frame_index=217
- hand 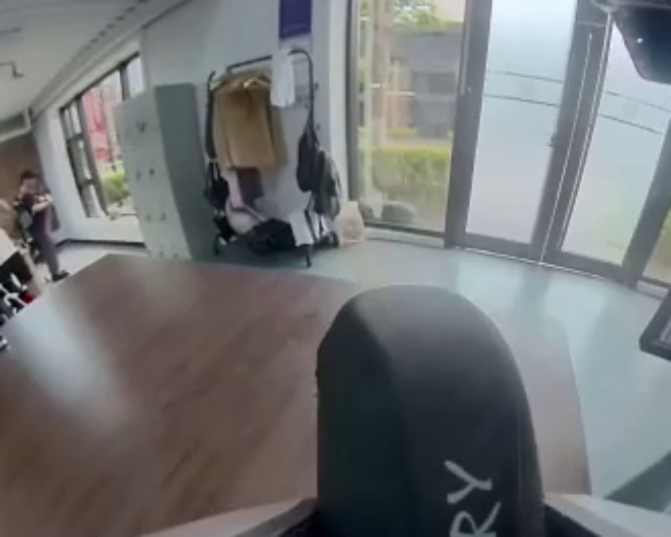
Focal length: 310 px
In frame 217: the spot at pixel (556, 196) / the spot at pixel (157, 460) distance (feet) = 9
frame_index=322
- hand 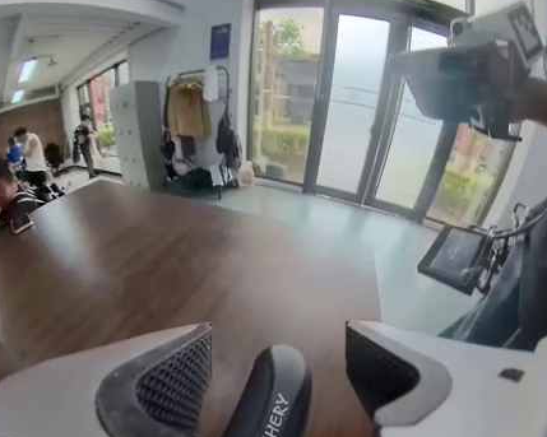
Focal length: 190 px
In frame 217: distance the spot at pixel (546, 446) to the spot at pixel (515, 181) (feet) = 8
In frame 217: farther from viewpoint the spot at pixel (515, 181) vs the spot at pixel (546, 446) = spot at pixel (515, 181)
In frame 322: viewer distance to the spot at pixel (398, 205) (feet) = 8
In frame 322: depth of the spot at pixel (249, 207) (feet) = 8
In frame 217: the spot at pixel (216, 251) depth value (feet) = 10
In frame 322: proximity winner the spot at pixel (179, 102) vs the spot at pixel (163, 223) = spot at pixel (163, 223)
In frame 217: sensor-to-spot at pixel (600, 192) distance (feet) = 6
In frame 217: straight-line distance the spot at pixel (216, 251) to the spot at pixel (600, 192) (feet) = 11
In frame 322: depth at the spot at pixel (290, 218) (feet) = 7
